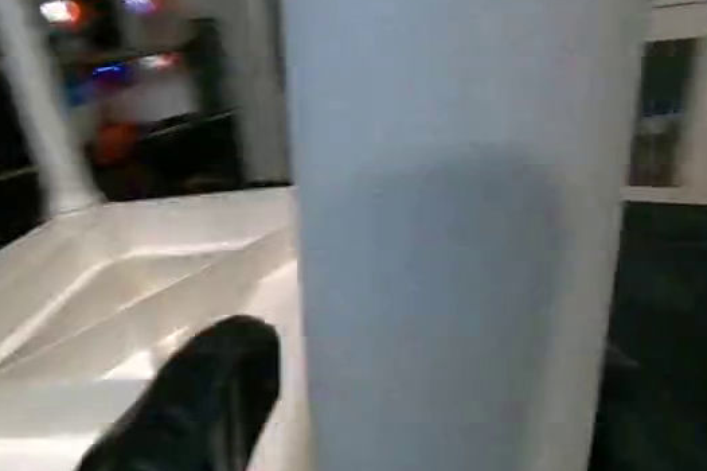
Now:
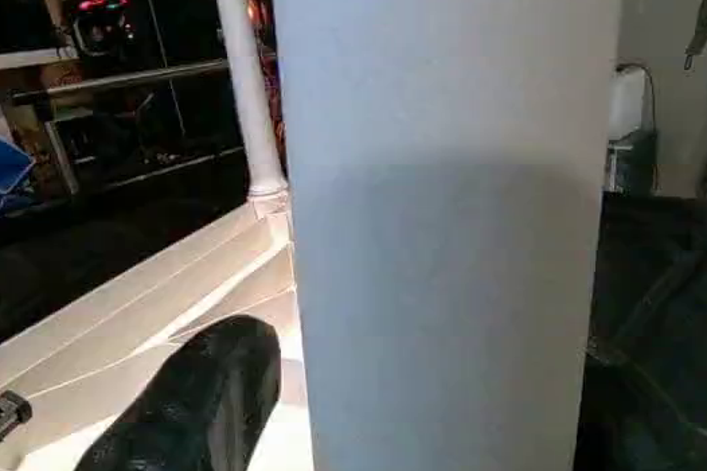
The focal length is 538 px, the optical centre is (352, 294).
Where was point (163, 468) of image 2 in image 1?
on the gripper
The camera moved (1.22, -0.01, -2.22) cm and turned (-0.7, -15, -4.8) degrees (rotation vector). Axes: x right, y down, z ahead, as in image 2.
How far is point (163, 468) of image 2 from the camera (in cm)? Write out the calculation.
Match in image 1: it moves with the camera, so can't triangulate
Estimated depth: about 5.7 cm
